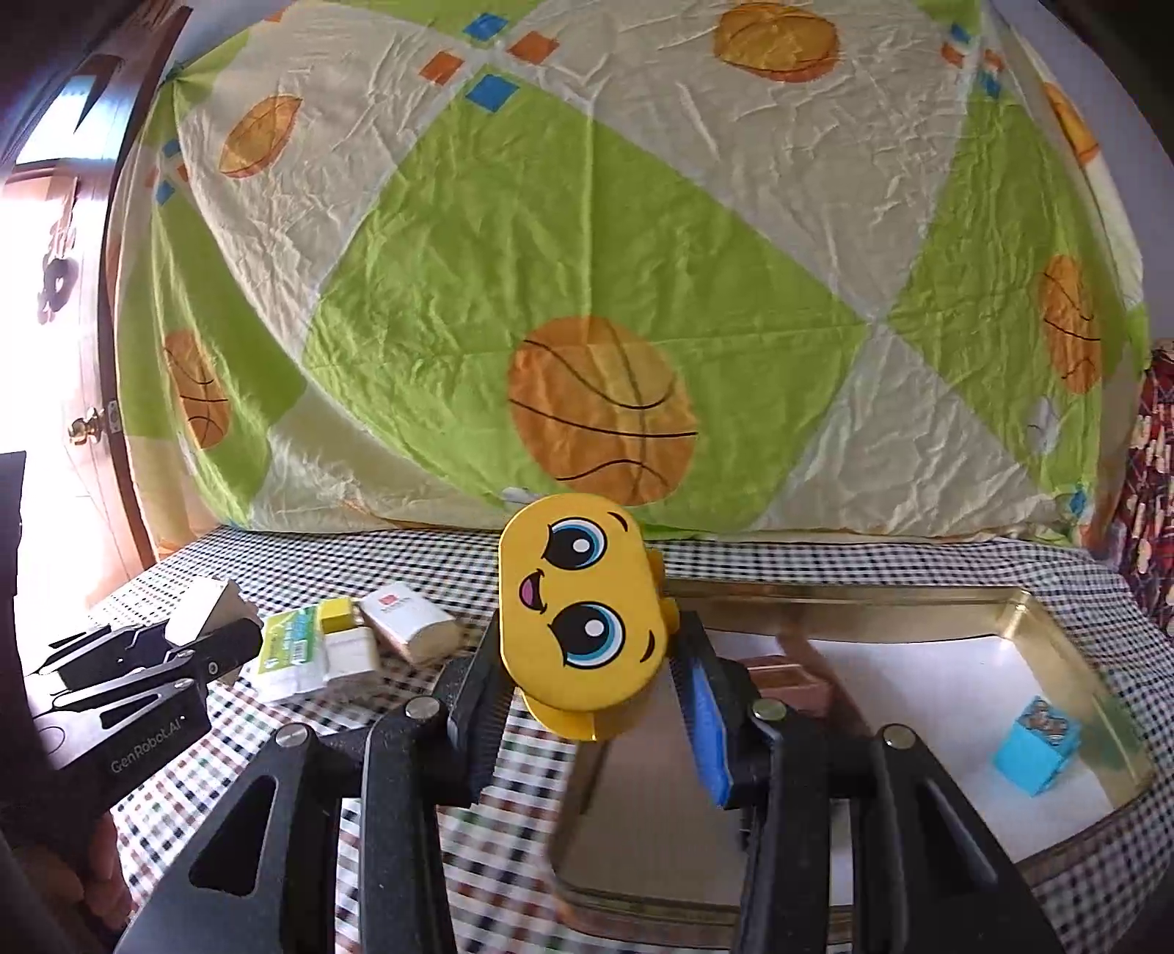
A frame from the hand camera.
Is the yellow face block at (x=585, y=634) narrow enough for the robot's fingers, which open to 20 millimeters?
No
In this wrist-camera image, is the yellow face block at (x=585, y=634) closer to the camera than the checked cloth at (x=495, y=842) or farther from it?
Closer
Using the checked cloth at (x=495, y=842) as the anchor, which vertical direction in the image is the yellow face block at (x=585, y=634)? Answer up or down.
Up
